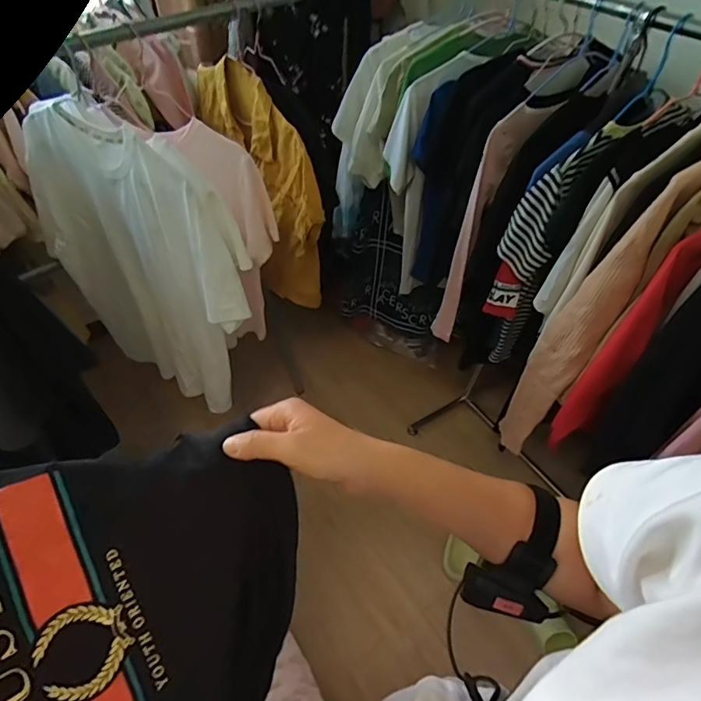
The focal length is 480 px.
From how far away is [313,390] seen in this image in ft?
6.042

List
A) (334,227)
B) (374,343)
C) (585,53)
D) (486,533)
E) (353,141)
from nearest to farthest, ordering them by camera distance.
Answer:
(486,533)
(585,53)
(353,141)
(334,227)
(374,343)

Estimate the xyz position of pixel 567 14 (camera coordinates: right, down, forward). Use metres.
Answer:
(0.428, -0.663, 0.944)

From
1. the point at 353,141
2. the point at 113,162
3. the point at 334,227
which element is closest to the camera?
the point at 113,162

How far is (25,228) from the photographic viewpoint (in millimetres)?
1112

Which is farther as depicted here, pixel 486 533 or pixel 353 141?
pixel 353 141

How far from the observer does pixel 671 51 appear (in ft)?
2.896

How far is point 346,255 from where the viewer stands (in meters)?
1.671

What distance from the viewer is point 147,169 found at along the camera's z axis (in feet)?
2.822

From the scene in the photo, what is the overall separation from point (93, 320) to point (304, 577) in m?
0.992

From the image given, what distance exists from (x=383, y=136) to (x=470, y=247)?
0.365 metres

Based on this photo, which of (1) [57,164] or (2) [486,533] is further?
(1) [57,164]

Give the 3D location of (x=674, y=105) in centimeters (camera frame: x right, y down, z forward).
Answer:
(61.3, -46.3, 90.3)

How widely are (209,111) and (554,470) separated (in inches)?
57.85

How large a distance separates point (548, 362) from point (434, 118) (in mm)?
627

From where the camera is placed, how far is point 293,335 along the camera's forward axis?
70.47 inches

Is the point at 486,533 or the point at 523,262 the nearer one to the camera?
the point at 486,533

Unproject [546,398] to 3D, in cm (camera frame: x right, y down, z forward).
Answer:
(44.2, 10.8, 107.8)

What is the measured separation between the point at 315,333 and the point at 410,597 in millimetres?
940

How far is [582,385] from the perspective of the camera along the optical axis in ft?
3.318

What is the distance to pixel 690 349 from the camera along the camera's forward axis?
3.445ft

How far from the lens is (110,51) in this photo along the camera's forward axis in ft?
3.711

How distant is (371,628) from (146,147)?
125.0 cm
